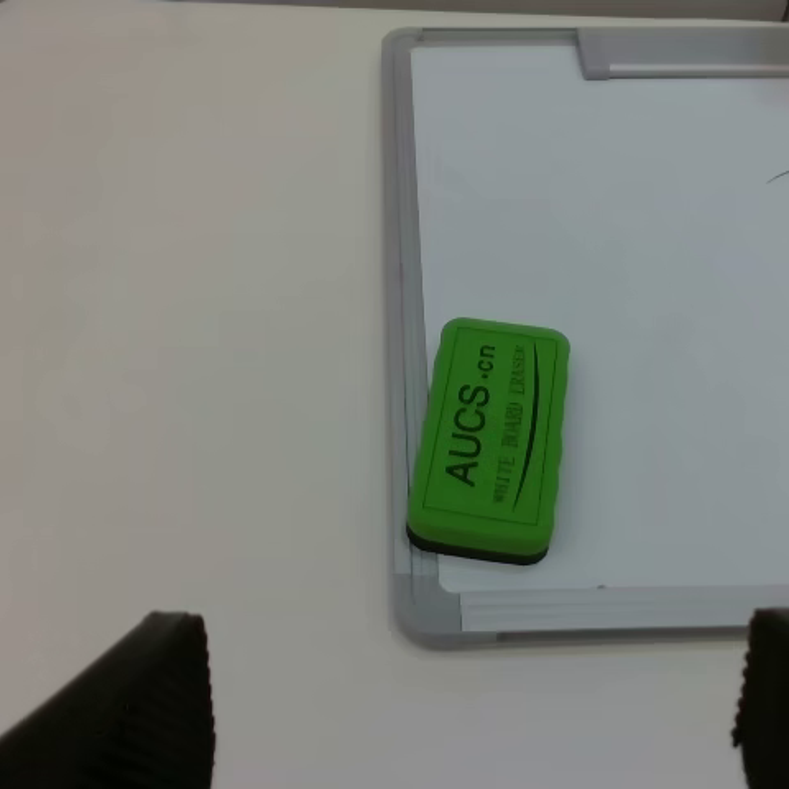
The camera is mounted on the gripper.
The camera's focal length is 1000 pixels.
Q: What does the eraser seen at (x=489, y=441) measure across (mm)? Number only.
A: 56
